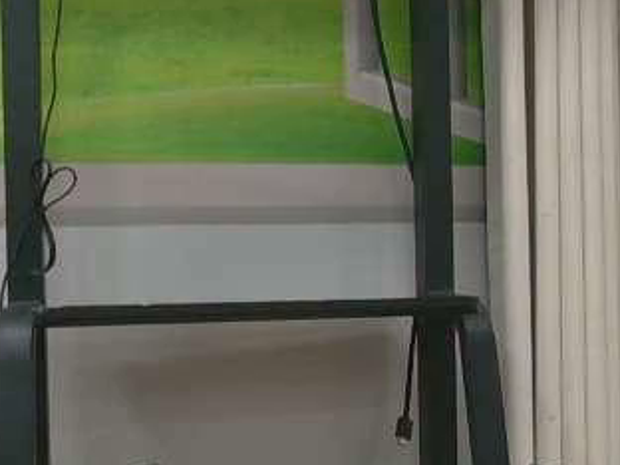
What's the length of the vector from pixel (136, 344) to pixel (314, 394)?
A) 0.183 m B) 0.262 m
B)
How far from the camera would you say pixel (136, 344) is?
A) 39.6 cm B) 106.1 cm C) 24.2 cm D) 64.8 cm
B)
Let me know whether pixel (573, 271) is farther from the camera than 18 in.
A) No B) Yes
B)
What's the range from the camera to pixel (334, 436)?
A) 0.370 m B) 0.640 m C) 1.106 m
C)
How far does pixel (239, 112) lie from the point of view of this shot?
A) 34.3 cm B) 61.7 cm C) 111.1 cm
C)
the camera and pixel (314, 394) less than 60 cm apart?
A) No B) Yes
A)
